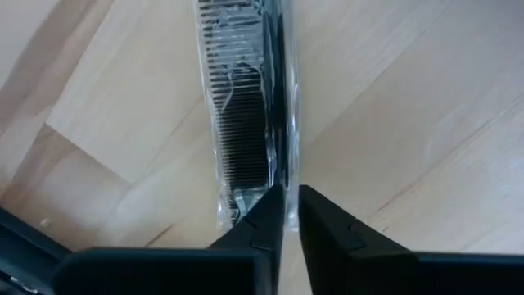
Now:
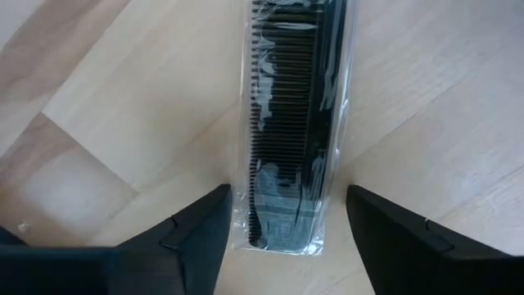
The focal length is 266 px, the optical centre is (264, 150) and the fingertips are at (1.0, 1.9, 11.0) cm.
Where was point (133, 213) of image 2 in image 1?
[131, 205]
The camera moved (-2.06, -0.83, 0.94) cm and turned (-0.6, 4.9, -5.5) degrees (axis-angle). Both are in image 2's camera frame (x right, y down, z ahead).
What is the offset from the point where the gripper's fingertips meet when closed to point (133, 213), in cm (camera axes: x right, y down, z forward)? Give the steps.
Same point in image 1: (131, 205)
Lens distortion: small
Corrected for the turn = (131, 205) rotated by (0.6, -4.9, 5.5) degrees = (97, 190)
Disparity in x = 97 - 133 = -36 px
Pixels from centre = 97 - 264 = -167 px
Depth = (focal length · move right - pixels from centre · move ahead) / disparity = (266 · (-2.06) - (-167) · 0.94) / (-36) = (-547.96 - (-156.98)) / (-36) = -390.98 / (-36) = 10.9 cm
Right of the camera = (x - centre x) · depth / focal length = (133 - 264) · 10.9 / 266 = -5.4 cm
Down from the camera = (y - centre y) · depth / focal length = (213 - 150) · 10.9 / 266 = 2.6 cm
From the fingertips = (right, down, depth) - fingertips = (-5.4, 2.6, 10.9) - (1.0, 1.9, 11.0) = (-6.4, 0.7, -0.1) cm
Between the fingers? no
